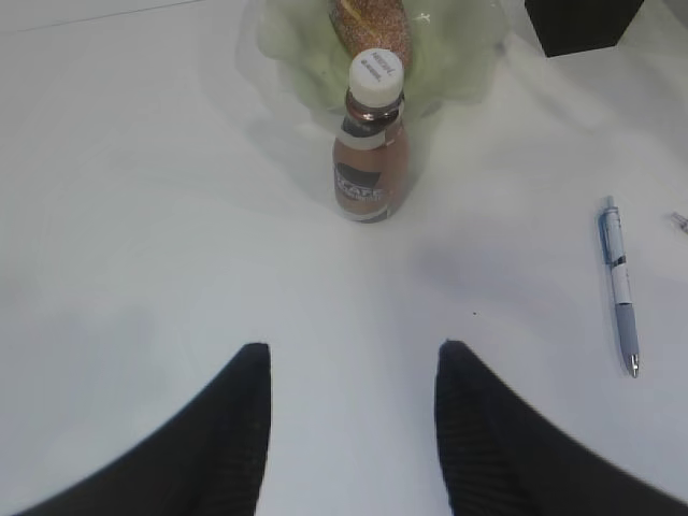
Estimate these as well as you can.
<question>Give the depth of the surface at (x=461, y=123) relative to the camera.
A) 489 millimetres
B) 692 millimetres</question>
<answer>A</answer>
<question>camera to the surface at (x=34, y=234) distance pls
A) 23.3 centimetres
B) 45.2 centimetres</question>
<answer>B</answer>
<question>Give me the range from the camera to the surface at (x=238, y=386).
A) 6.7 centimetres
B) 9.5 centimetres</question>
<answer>B</answer>
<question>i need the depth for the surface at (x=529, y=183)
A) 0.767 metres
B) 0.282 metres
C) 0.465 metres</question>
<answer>C</answer>
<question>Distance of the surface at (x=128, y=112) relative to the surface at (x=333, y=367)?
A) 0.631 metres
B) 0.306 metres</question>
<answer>B</answer>
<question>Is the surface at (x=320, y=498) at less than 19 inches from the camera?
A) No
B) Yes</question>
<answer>B</answer>
